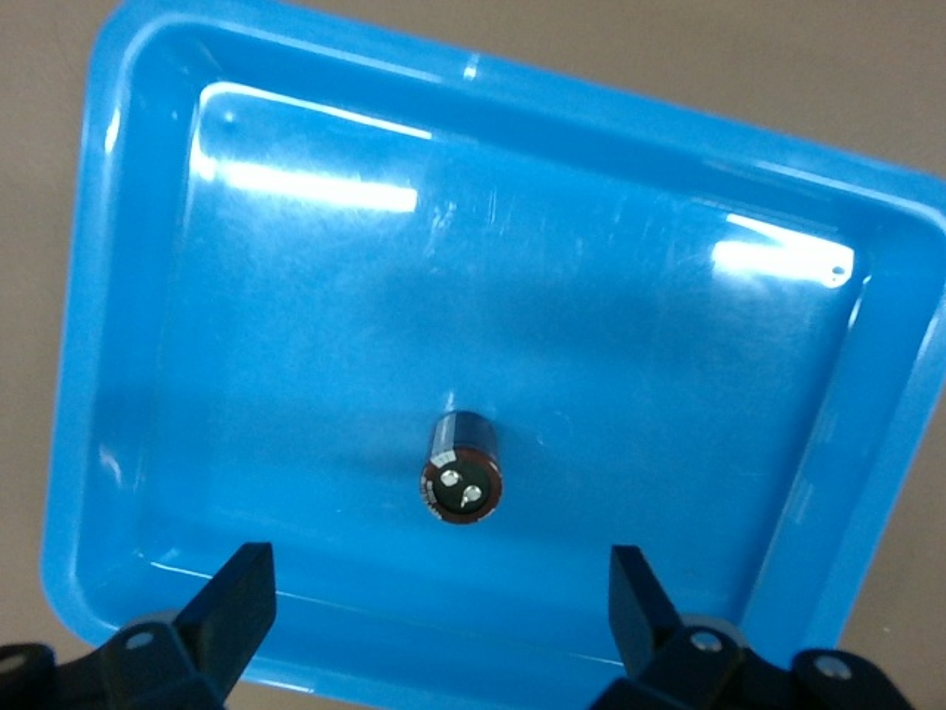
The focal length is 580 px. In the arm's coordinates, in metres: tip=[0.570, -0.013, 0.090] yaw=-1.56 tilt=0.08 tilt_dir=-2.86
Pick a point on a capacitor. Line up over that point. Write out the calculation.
Capacitor: at (463, 471)
Where the gripper would land: (446, 510)
Error right in the image: about 0.006 m
Error up in the image: about 0.016 m
Image right, in the arm's axes = (cos(yaw), sin(yaw)) = (cos(-1.56), sin(-1.56)) = (0.011, -1.000)
Image up, in the arm's axes = (-sin(yaw), cos(yaw)) = (1.000, 0.011)
Move = error right * image right + error up * image up = 0.006 * (0.011, -1.000) + 0.016 * (1.000, 0.011) = (0.016, -0.006) m
New position = tip + move = (0.570, -0.013) + (0.016, -0.006) = (0.586, -0.019) m
Length of the move = sqrt(0.016^2 + (-0.006)^2) = 0.017 m
Already lined up (within 0.02 m)? 0.017 < 0.02, so yes
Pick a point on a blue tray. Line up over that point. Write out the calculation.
Blue tray: at (133, 296)
Where the gripper would land: (446, 510)
Error right in the image: about -0.121 m
Error up in the image: about 0.079 m
Image right, in the arm's axes = (cos(yaw), sin(yaw)) = (cos(-1.56), sin(-1.56)) = (0.011, -1.000)
Image up, in the arm's axes = (-sin(yaw), cos(yaw)) = (1.000, 0.011)
Move = error right * image right + error up * image up = -0.121 * (0.011, -1.000) + 0.079 * (1.000, 0.011) = (0.078, 0.122) m
New position = tip + move = (0.570, -0.013) + (0.078, 0.122) = (0.648, 0.109) m
Length of the move = sqrt(0.078^2 + 0.122^2) = 0.145 m
Already lined up (within 0.02 m)? 0.145 >= 0.02, so no
